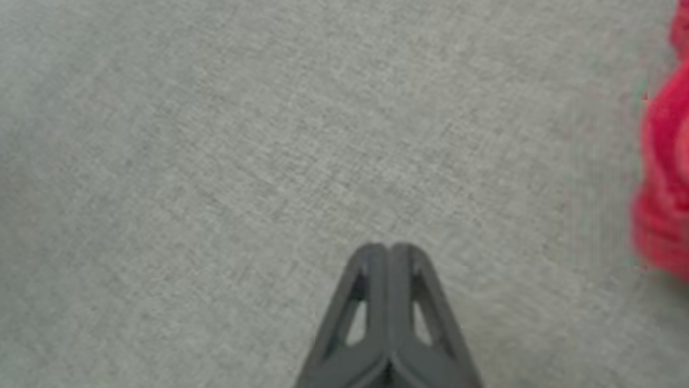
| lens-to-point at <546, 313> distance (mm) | 134 |
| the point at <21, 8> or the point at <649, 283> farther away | point at <21, 8> |
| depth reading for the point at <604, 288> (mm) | 131 |
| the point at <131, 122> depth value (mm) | 217 |
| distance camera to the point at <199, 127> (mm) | 203 |
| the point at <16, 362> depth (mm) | 193 |
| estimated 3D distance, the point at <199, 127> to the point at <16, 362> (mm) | 89 |
